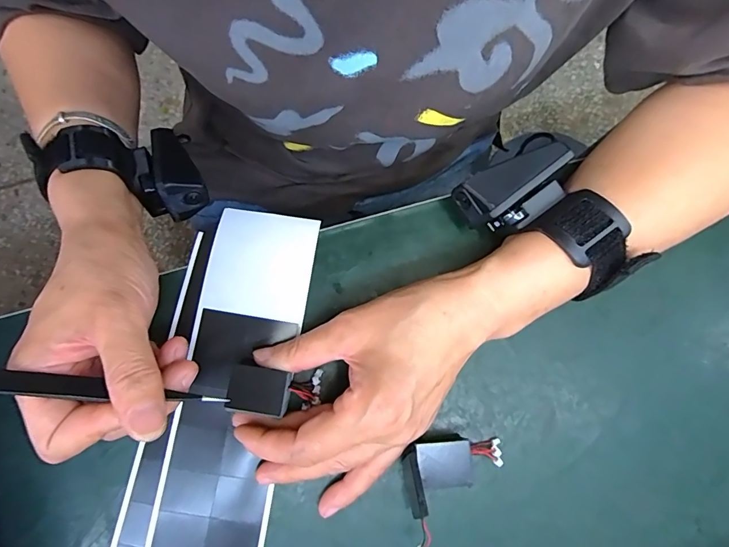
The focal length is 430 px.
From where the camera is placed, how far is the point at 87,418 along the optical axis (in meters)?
0.186

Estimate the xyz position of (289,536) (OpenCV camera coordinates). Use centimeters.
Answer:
(-4.5, 15.4, 24.7)

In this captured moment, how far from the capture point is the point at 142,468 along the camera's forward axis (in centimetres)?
24.2

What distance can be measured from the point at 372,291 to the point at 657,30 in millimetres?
214

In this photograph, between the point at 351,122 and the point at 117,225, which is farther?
the point at 351,122

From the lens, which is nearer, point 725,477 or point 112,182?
point 112,182

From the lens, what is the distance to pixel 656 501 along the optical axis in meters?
0.265

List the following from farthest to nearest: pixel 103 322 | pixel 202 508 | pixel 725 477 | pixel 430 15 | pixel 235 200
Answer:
pixel 235 200 → pixel 725 477 → pixel 202 508 → pixel 430 15 → pixel 103 322

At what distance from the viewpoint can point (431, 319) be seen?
0.720 ft

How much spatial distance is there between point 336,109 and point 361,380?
6.82 inches

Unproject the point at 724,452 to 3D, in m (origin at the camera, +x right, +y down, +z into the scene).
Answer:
(0.216, 0.108, 0.274)

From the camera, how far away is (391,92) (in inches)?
10.27

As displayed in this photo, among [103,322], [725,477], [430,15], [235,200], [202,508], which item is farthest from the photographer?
[235,200]

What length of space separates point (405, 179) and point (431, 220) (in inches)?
6.19

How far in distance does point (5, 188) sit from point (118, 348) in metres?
1.122

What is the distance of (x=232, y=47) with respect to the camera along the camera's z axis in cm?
23.2

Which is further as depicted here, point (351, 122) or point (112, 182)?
point (351, 122)

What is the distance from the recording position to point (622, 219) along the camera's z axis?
231mm

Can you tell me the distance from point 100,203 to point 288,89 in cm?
12.8

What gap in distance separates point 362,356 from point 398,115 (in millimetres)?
160

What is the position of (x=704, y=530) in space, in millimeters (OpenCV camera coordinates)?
(198, 150, 265)

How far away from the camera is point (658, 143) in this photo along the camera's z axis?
0.242 m

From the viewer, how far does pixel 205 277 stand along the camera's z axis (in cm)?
26.4
